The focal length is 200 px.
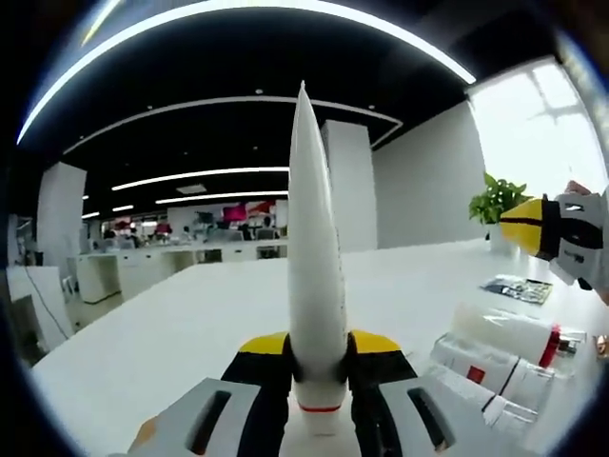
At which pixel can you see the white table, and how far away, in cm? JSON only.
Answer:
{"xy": [170, 334], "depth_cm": 20.4}

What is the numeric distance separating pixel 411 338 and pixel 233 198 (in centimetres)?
549.7

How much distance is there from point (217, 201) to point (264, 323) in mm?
5441

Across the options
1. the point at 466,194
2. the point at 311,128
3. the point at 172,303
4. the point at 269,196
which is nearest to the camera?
the point at 311,128

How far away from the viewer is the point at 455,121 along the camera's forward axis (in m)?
1.935

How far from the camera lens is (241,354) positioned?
0.076 m

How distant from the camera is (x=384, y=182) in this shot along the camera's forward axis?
12.280 ft

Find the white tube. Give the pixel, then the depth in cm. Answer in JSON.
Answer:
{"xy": [314, 257], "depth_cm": 8.3}

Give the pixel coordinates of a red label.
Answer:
[478,372]

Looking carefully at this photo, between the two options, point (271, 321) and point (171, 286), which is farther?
point (171, 286)

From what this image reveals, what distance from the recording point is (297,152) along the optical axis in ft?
0.267

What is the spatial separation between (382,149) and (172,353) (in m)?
4.352

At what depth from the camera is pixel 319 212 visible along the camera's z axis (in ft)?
0.269

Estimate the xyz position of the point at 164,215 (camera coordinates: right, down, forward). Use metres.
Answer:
(-4.193, -0.707, 4.462)

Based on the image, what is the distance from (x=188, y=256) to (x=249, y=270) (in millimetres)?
2457

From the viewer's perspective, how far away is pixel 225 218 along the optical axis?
464.6 cm

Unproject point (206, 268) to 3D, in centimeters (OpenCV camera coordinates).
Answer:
(-43.7, 11.3, 72.6)

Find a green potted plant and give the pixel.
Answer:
(496, 204)

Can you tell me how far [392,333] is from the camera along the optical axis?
0.214 metres

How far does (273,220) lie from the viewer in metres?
5.252

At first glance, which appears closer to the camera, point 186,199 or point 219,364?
point 219,364
